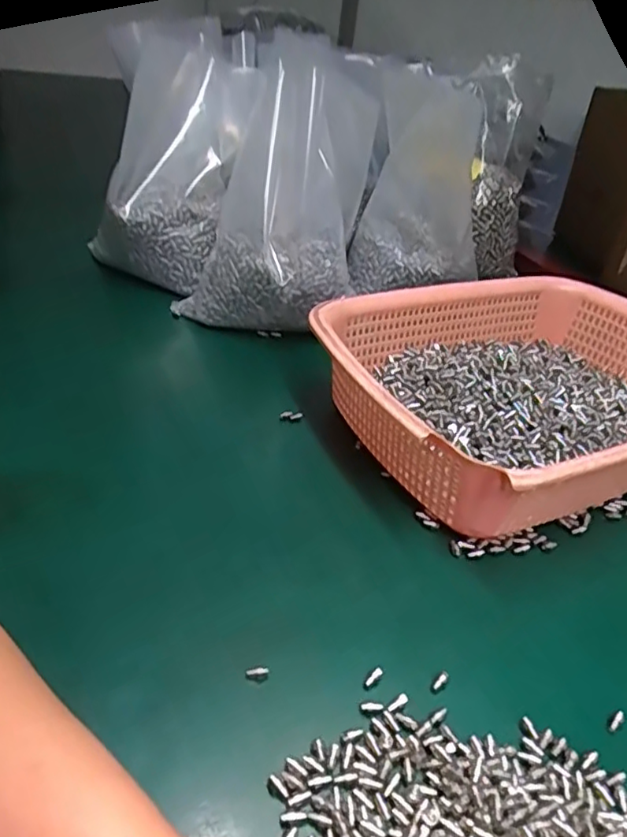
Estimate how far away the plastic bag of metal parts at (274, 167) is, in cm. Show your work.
Edge pixels: (316, 40), (211, 326)
Physical span ≈ 25.8 cm
Span in pixels = √((316 - 211)² + (326 - 40)²) = 305 px
Focal length ≈ 610 px
Distance from the camera = focal length · physical span / span in pixels = 610 · 25.8 / 305 = 51.6 cm
